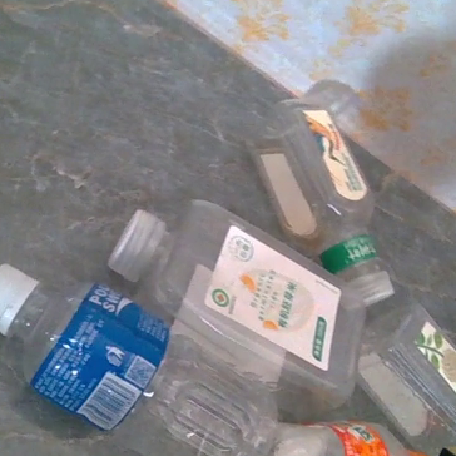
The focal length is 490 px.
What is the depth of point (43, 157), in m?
0.322
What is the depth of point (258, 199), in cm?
39.4
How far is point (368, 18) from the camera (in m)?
0.401
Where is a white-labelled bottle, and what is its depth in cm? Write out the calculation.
Location: (268, 301)
Edges: (175, 231), (354, 383)
Size in the image = sqrt((354 - 175)^2 + (383 - 231)^2) = 235 px
Actual size: about 14.1 cm
Distance = focal length * actual size / size in the image = 490 * 14.1 / 235 = 29.4 cm
